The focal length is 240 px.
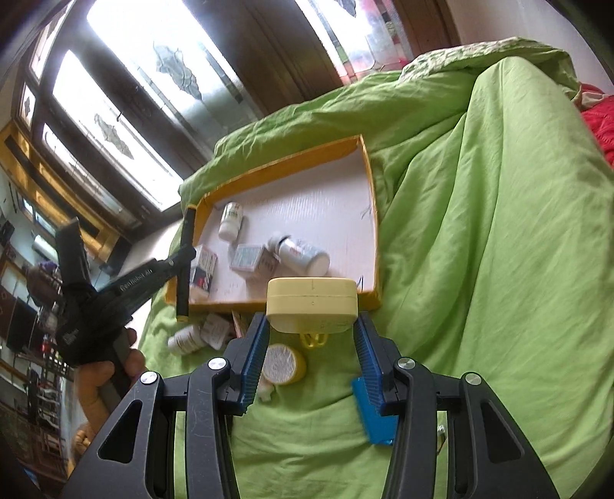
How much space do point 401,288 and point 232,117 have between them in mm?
1211

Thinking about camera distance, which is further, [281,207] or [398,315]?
[281,207]

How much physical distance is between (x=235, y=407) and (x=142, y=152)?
69.69 inches

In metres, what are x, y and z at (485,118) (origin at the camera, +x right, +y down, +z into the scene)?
(0.211, -0.170, 0.184)

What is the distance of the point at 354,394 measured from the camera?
18.3 centimetres

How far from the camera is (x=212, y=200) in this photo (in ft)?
1.361

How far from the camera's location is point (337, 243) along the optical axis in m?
0.268

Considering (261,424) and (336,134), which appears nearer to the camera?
(261,424)

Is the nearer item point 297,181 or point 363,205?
point 363,205

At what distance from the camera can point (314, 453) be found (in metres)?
0.157

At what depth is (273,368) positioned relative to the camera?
0.681ft

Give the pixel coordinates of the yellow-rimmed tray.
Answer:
(368,184)

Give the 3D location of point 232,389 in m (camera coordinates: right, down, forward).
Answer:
(-0.026, 0.044, 0.068)

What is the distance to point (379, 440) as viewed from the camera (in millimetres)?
144

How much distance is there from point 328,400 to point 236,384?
0.510 feet

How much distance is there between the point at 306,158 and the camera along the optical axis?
332mm

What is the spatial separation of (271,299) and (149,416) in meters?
0.075

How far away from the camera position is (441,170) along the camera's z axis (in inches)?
9.03
